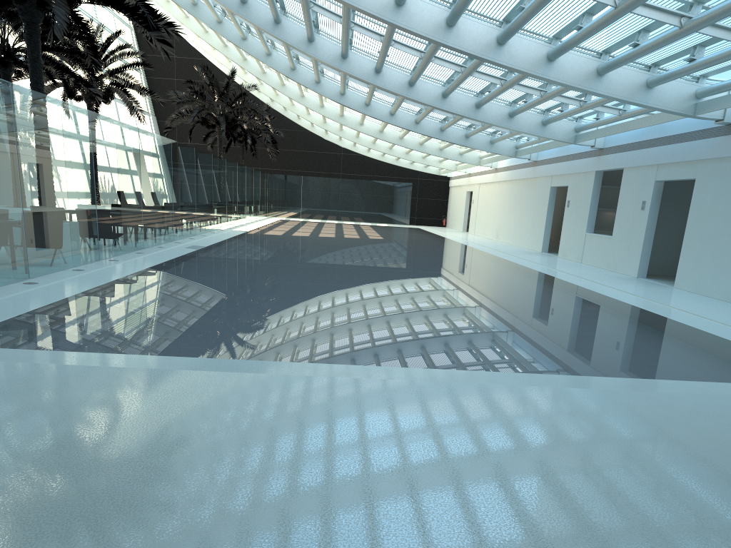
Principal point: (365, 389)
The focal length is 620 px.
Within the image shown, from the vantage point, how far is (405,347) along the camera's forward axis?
6576mm

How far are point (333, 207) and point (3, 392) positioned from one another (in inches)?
1487

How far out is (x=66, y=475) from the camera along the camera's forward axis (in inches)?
123

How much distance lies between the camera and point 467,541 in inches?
108

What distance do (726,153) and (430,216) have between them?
31.0 m

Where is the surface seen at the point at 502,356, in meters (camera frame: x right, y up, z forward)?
(1.42, 0.34, 6.43)

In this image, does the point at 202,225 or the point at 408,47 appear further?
the point at 202,225

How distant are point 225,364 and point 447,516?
306 centimetres

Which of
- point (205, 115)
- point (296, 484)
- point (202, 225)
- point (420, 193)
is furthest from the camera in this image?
point (420, 193)

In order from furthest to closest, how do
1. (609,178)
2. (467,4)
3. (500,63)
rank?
(609,178), (500,63), (467,4)

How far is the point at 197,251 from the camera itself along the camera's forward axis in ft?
50.4

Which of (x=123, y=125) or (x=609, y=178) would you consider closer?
(x=123, y=125)

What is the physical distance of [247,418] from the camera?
13.4ft

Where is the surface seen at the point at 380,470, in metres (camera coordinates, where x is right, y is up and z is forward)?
(0.08, -0.44, 3.41)

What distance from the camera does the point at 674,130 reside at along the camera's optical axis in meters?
13.8

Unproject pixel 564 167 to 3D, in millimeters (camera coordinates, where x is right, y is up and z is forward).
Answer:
(6503, 7280, 20359)

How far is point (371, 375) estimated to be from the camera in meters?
5.35

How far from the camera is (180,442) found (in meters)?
3.63

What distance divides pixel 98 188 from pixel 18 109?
3.00 metres

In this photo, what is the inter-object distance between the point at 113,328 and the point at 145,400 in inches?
105

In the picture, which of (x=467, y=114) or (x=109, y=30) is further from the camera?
(x=109, y=30)

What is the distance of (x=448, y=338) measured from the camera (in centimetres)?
713

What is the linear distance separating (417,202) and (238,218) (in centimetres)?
1680
